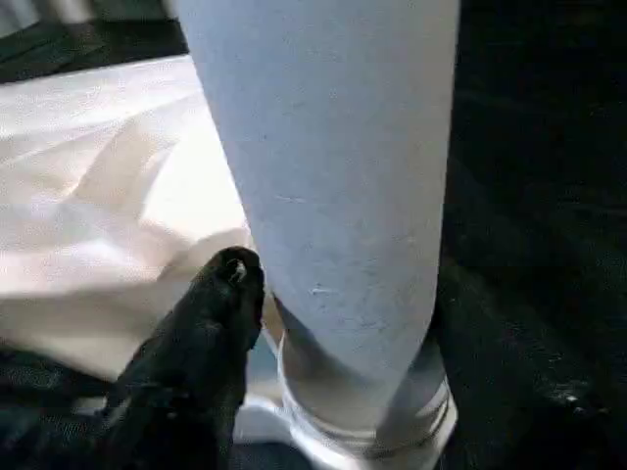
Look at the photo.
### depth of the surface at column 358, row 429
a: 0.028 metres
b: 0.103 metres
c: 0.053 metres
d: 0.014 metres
b: 0.103 metres

